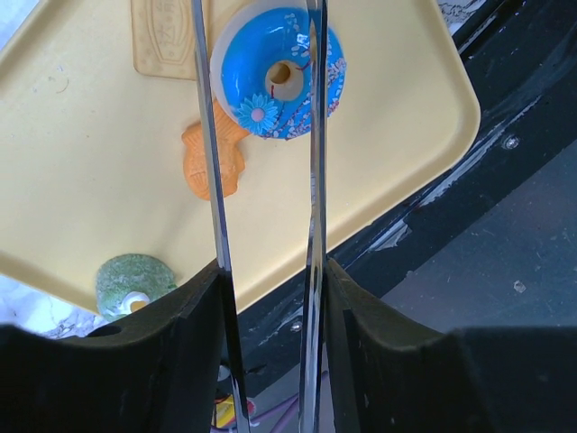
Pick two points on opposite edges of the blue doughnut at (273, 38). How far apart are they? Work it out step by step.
Actual size ≈ 4.3 cm
Edges: (221, 73), (310, 73)
Size in pixels = 310 - 221 = 89 px
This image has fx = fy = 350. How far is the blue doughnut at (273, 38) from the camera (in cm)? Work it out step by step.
Depth = focal length · actual size / size in pixels = 350 · 4.3 / 89 = 16.9 cm
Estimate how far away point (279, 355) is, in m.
0.375
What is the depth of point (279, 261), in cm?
28.9
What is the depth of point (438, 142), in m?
0.245
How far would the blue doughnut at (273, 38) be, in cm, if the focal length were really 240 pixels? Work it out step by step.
Depth = focal length · actual size / size in pixels = 240 · 4.3 / 89 = 11.6 cm
